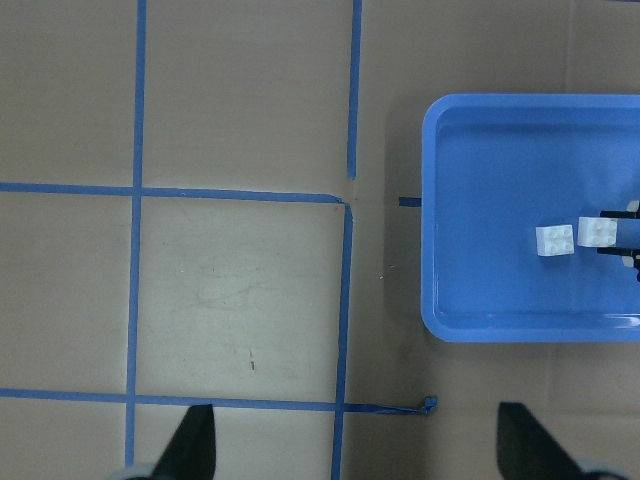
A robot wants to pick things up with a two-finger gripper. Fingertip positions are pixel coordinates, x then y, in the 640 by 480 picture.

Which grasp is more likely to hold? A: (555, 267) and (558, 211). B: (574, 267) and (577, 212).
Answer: A

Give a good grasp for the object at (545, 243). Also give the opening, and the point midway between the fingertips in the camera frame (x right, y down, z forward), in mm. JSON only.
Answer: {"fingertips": [[548, 274], [552, 204]], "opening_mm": 79, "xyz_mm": [256, -2, 521]}

